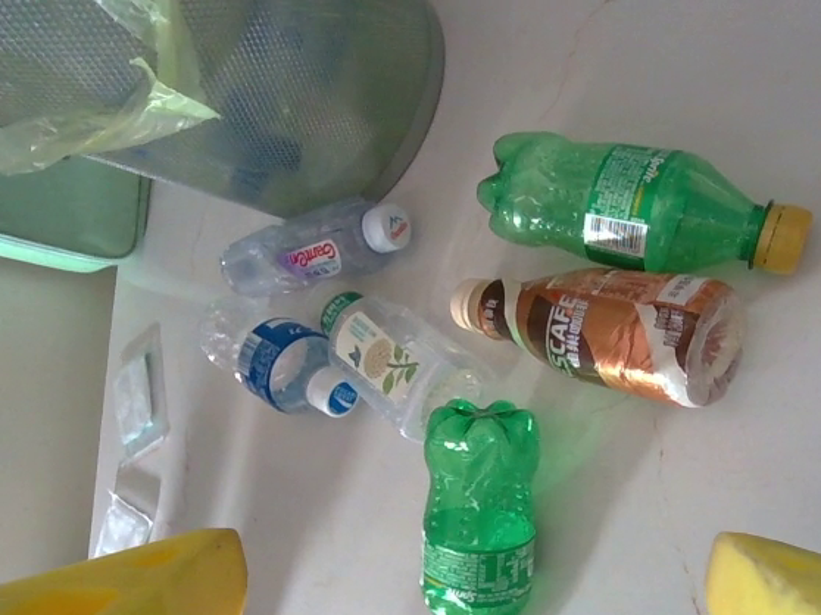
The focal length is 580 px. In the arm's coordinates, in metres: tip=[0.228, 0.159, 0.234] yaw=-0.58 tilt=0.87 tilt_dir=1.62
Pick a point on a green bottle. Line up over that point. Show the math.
Green bottle: pixel (628, 206)
Where the gripper would land: (744, 503)
Gap right in the picture: about -0.027 m
Gap up in the picture: about 0.135 m
Picture right, in the arm's axes = (cos(yaw), sin(yaw)) = (cos(-0.58), sin(-0.58)) = (0.836, -0.548)
Picture up, in the arm's axes = (-sin(yaw), cos(yaw)) = (0.548, 0.836)
Move = gap right * picture right + gap up * picture up = -0.027 * (0.836, -0.548) + 0.135 * (0.548, 0.836) = (0.051, 0.128) m
New position = tip + move = (0.228, 0.159) + (0.051, 0.128) = (0.279, 0.287) m
Length of the move = sqrt(0.051^2 + 0.128^2) = 0.138 m
Lined up to begin with (within 0.02 m)? 0.138 >= 0.02, so no
